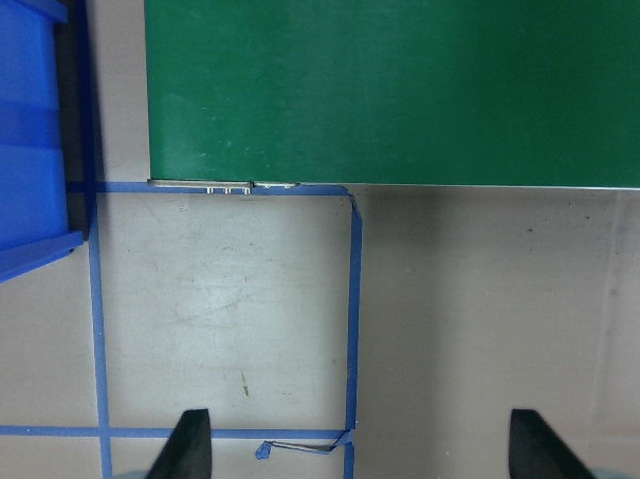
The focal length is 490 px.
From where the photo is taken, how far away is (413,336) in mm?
463

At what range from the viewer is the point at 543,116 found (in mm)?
360

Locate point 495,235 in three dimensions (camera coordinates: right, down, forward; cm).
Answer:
(16.1, -0.4, 44.9)

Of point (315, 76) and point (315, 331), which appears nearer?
point (315, 76)

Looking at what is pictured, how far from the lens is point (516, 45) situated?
13.94 inches

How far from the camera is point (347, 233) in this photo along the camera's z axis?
44.8 centimetres

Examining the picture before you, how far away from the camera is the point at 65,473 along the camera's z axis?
1.581ft

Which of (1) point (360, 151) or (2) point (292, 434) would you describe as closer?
(1) point (360, 151)

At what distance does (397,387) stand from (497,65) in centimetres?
29.8

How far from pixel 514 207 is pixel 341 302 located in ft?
0.59

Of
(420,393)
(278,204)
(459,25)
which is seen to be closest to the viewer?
(459,25)

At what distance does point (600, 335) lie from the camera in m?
0.46

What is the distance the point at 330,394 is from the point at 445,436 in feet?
0.40

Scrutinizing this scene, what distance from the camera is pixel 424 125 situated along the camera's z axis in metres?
0.36

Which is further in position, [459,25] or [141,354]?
[141,354]

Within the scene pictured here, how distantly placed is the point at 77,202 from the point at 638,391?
560mm

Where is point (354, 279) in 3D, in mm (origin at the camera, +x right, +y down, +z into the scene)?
(32, 37, 454)

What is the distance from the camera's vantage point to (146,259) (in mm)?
450

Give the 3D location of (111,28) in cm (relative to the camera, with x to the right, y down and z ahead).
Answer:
(-17.7, -18.0, 42.0)

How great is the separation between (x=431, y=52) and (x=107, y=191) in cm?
29.8

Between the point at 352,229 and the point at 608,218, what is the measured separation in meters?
0.24

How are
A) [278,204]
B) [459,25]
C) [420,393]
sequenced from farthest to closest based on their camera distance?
[420,393] > [278,204] > [459,25]

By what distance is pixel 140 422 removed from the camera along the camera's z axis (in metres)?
0.47
